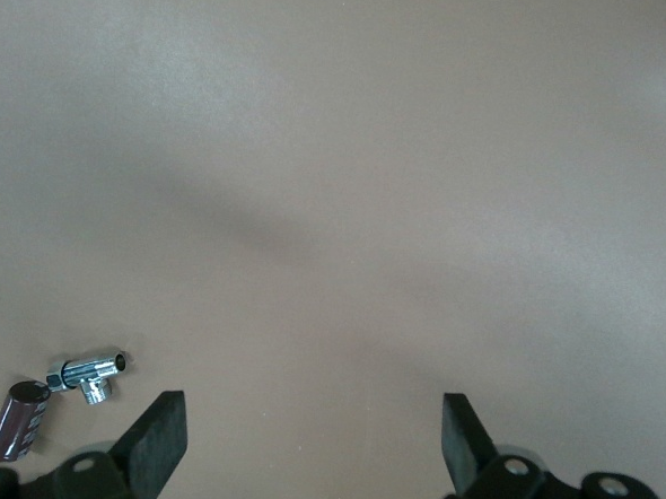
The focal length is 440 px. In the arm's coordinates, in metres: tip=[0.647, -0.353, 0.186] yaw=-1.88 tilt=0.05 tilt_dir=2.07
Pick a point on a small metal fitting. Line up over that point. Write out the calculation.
Small metal fitting: at (87, 374)
Going straight down, the gripper lands at: (336, 300)
Offset right in the image ≈ -0.205 m
Offset up in the image ≈ -0.056 m
Image right, in the arm's axes = (cos(yaw), sin(yaw)) = (cos(-1.88), sin(-1.88)) = (-0.304, -0.953)
Image up, in the arm's axes = (-sin(yaw), cos(yaw)) = (0.953, -0.304)
Move = offset right × image right + offset up × image up = -0.205 × (-0.304, -0.953) + (-0.056) × (0.953, -0.304) = (0.009, 0.212) m
New position = tip + move = (0.647, -0.353) + (0.009, 0.212) = (0.656, -0.141) m
Length of the move = √(0.009² + 0.212²) = 0.212 m
Lined up before the move (within 0.02 m)? 0.212 ≥ 0.02, so no
